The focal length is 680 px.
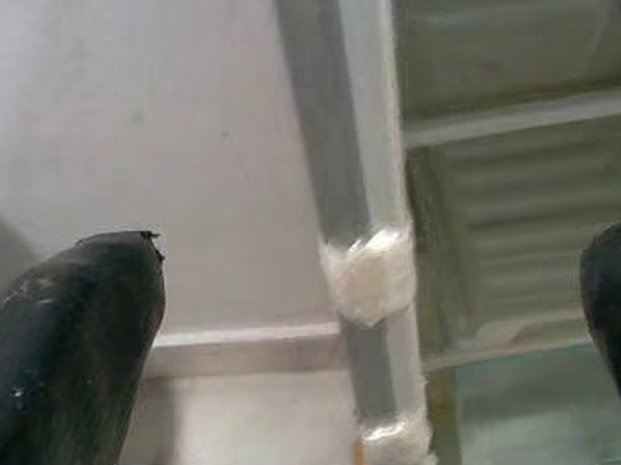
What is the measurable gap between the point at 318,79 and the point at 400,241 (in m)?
0.078

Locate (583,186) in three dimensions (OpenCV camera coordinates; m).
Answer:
(0.203, -0.034, 0.498)

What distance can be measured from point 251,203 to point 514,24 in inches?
20.70

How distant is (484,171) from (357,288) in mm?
304

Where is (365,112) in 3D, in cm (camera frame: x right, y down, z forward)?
(1.8, -3.8, 21.5)

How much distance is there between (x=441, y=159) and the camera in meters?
0.548

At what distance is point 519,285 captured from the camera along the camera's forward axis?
0.447 metres

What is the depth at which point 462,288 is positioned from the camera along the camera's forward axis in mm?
456

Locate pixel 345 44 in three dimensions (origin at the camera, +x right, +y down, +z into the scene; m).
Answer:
(0.010, -0.055, 0.197)

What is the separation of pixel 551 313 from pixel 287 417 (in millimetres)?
591

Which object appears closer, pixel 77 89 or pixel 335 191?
pixel 335 191

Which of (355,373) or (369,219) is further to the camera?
(355,373)

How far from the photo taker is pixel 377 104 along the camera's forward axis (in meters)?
0.216

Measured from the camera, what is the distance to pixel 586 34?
31.3 centimetres

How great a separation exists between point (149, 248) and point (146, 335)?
0.042 feet

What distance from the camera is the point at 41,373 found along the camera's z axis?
65mm

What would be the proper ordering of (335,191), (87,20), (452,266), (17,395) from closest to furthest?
(17,395)
(335,191)
(452,266)
(87,20)

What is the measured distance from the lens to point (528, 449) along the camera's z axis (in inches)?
20.70

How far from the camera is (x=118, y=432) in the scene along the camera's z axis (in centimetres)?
8.8

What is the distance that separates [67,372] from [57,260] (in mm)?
18

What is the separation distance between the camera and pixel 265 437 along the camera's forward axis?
3.072 ft

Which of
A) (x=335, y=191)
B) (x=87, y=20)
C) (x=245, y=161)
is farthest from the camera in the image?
(x=245, y=161)
